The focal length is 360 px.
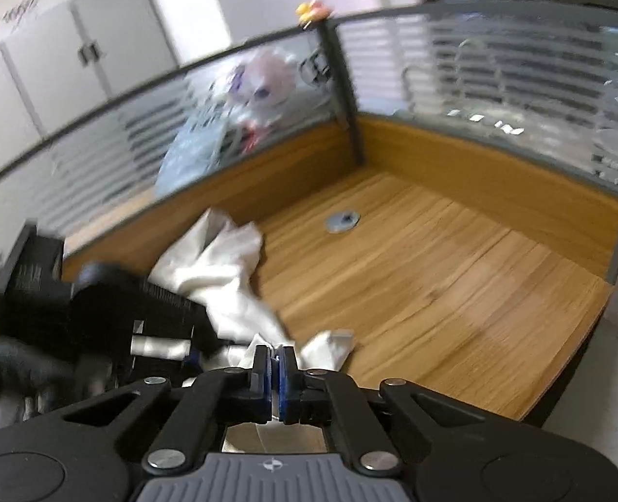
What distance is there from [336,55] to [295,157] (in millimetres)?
244

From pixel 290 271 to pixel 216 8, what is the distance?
1133 millimetres

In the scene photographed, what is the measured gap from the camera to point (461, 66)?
475 millimetres

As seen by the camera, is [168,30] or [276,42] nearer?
[276,42]

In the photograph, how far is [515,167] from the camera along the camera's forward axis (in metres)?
0.47

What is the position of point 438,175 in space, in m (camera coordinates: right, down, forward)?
(0.243, -0.140, 0.640)

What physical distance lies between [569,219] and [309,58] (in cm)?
57.6

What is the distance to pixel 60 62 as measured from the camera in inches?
63.18

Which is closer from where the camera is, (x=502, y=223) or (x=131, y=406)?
(x=131, y=406)

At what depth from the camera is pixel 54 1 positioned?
5.374 feet

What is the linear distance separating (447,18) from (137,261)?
70.1 centimetres

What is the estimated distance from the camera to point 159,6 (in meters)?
1.70

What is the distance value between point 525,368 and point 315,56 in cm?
68.1

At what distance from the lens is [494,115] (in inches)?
18.55

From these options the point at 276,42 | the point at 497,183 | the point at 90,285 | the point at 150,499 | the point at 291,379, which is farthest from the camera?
the point at 276,42

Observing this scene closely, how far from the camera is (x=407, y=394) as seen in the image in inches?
3.23

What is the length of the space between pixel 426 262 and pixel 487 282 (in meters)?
0.10

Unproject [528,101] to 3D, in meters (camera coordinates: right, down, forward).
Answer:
(0.303, -0.203, 0.399)

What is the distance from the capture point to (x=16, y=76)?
1483 millimetres

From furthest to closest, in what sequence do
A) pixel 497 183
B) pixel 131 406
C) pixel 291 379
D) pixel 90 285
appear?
pixel 497 183, pixel 90 285, pixel 291 379, pixel 131 406

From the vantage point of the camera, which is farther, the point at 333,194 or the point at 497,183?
the point at 333,194

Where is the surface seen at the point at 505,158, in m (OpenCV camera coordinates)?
(0.297, -0.139, 0.477)

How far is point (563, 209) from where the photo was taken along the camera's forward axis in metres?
0.41
